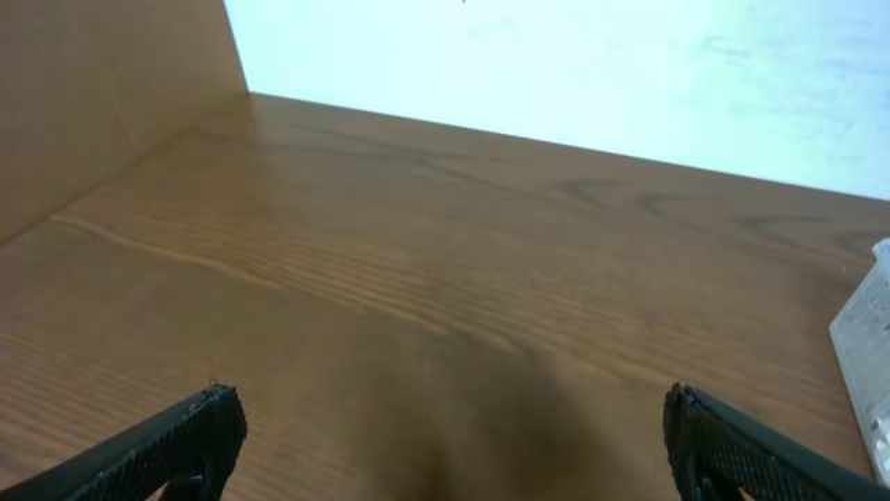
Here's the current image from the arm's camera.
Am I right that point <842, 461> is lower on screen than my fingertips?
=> yes
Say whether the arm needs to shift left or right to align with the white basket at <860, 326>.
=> right
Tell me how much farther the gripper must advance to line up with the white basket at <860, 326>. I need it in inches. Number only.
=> 8.4
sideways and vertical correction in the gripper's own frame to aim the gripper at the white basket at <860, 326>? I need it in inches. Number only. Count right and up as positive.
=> (12.4, -5.1)
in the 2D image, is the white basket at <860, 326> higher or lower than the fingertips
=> higher
